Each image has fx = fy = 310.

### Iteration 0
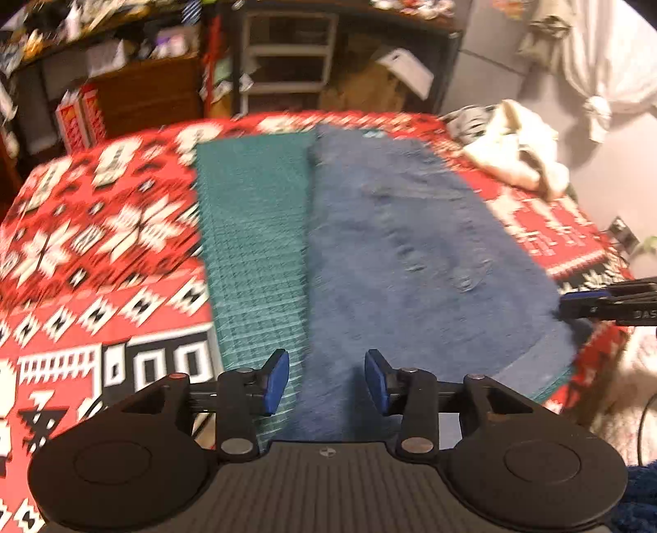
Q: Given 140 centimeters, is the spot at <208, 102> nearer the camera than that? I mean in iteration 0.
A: yes
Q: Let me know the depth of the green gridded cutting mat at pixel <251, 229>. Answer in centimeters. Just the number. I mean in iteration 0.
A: 27.3

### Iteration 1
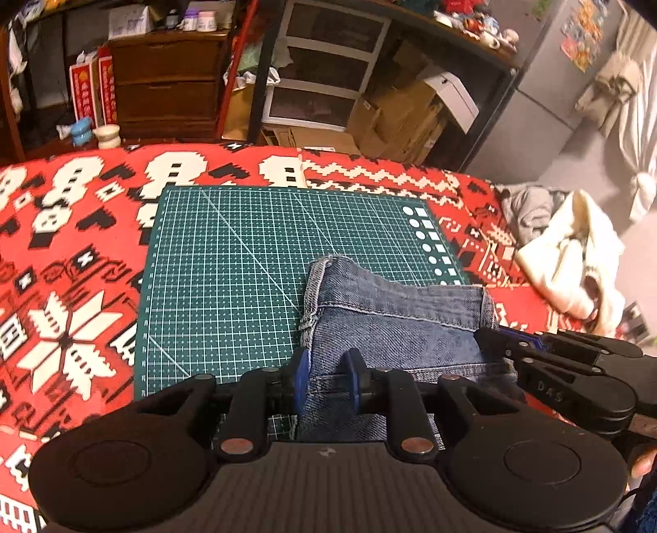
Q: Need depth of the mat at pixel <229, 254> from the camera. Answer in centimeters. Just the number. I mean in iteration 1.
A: 23.7
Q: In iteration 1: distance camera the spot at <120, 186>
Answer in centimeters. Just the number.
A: 25.0

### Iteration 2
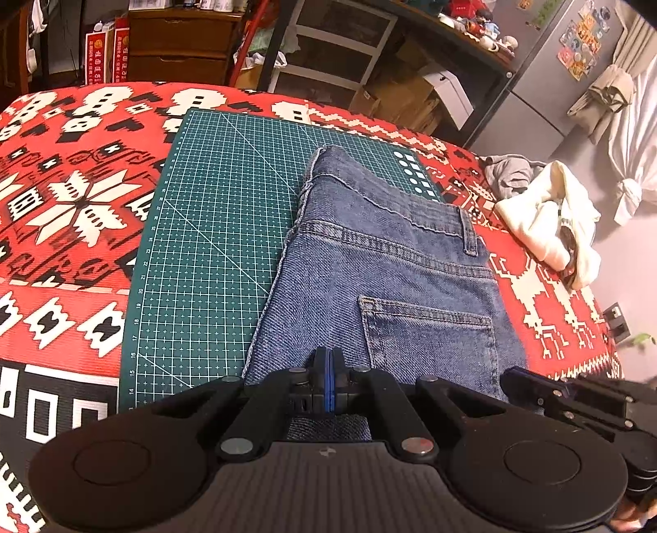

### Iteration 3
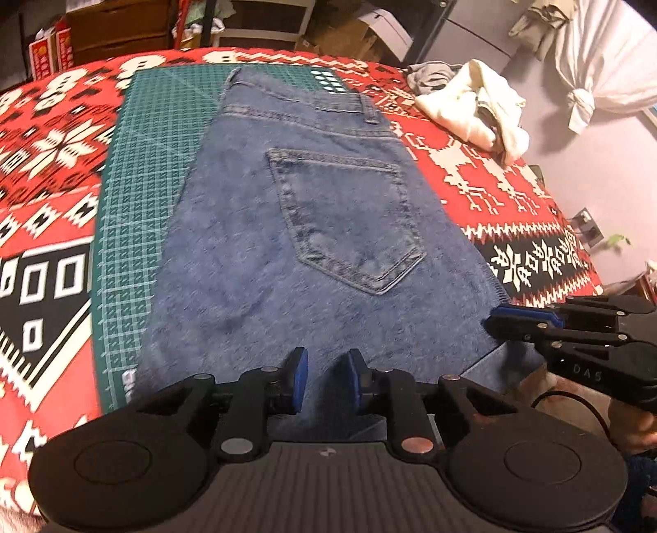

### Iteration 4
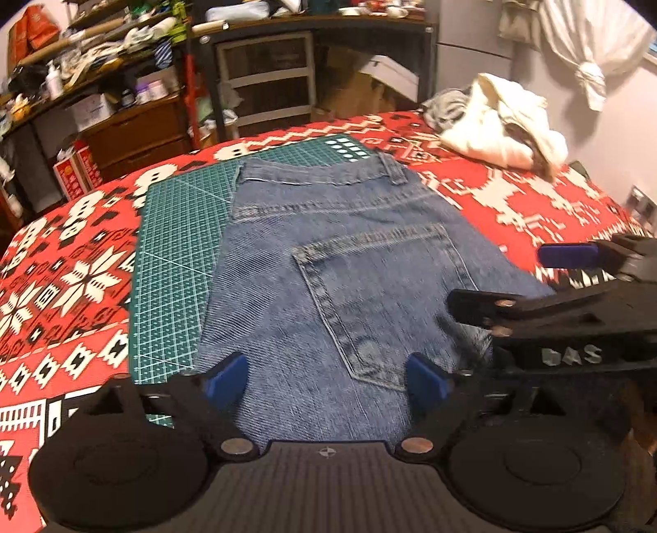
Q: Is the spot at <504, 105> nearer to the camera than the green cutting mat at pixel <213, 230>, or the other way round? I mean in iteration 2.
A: green cutting mat at pixel <213, 230>
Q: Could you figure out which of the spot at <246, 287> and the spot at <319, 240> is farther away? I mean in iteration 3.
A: spot at <319, 240>
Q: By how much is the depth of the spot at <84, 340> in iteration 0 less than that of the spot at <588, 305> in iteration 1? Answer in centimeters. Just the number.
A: 10.1
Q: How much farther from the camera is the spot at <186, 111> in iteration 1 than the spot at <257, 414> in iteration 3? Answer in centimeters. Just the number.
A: 93.1
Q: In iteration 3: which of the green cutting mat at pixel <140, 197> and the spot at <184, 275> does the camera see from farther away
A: green cutting mat at pixel <140, 197>
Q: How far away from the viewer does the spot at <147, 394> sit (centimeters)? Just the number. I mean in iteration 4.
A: 7.8
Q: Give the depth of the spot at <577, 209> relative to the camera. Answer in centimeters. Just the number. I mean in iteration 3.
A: 106.2
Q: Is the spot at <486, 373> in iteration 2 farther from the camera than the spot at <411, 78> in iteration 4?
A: no
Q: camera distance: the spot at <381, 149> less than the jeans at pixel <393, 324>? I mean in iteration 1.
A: no
